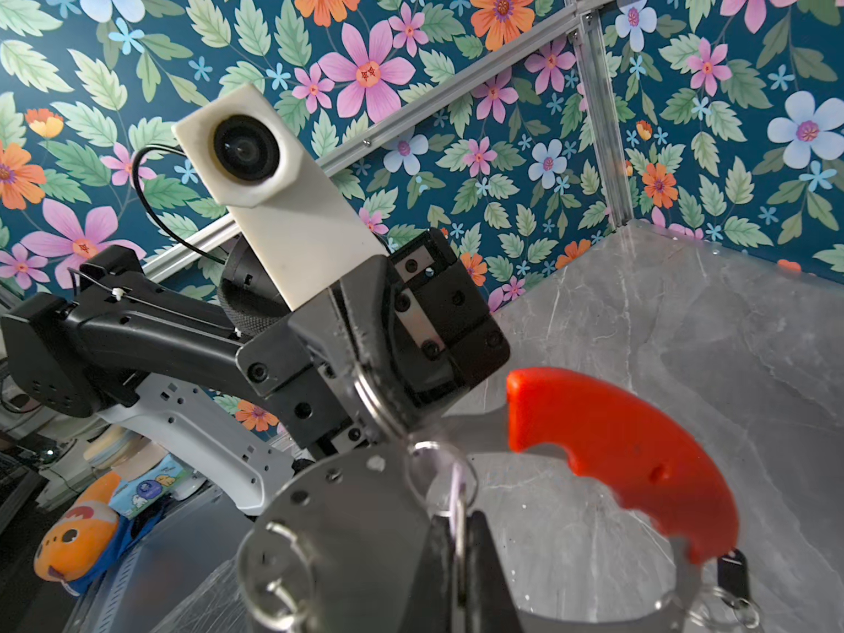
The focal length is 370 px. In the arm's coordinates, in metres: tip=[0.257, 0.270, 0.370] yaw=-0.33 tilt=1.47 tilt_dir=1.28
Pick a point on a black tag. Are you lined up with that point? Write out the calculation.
Black tag: at (734, 579)
Where the gripper would land if it went straight down: below the image
Error right in the image ≈ 0.123 m
Error up in the image ≈ 0.101 m
Image right, in the arm's axes = (cos(yaw), sin(yaw)) = (cos(-0.33), sin(-0.33)) = (0.946, -0.324)
Image up, in the arm's axes = (-sin(yaw), cos(yaw)) = (0.324, 0.946)
Move = error right * image right + error up * image up = 0.123 * (0.946, -0.324) + 0.101 * (0.324, 0.946) = (0.149, 0.056) m
Target = tip + move = (0.257, 0.270) + (0.149, 0.056) = (0.406, 0.326) m
Distance to move = sqrt(0.149^2 + 0.056^2) = 0.159 m
Lined up (within 0.02 m)? 0.159 >= 0.02, so no
